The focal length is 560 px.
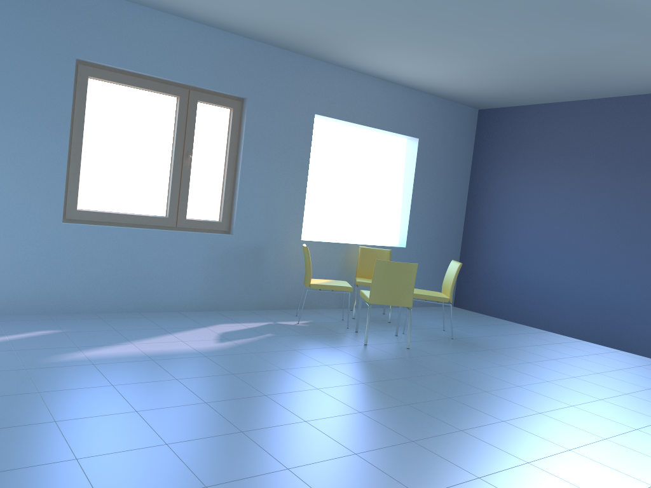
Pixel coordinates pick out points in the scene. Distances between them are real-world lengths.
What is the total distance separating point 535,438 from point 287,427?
128 centimetres

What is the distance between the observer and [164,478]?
2.06m

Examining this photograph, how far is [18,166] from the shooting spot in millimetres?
4123

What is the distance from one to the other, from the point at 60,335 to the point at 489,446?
2.82 m

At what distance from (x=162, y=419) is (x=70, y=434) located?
40cm

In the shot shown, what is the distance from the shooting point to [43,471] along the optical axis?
2.02 meters

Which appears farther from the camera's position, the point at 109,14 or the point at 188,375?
the point at 109,14

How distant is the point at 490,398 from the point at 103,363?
2.35 m

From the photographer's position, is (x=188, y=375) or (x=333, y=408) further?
(x=188, y=375)

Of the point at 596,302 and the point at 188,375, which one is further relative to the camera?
the point at 596,302

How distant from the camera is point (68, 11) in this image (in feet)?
13.8

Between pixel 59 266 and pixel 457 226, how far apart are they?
181 inches

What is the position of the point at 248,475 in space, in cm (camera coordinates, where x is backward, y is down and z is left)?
(-216, 89, 29)

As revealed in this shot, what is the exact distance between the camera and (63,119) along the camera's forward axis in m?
4.27

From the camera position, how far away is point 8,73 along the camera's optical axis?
4020 mm

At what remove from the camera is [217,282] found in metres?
5.19

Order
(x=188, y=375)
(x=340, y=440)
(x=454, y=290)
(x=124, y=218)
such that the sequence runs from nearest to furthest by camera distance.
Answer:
(x=340, y=440)
(x=188, y=375)
(x=124, y=218)
(x=454, y=290)

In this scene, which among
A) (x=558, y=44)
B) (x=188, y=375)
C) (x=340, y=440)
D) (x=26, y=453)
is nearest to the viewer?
(x=26, y=453)

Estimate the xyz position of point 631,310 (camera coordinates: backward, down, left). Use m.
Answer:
(-5.45, 0.64, -2.96)

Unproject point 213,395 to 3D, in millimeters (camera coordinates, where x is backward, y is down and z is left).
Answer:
(-2988, 804, 591)

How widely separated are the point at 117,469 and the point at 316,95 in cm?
425

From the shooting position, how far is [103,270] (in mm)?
4569

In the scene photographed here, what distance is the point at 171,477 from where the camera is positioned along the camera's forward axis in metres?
2.08
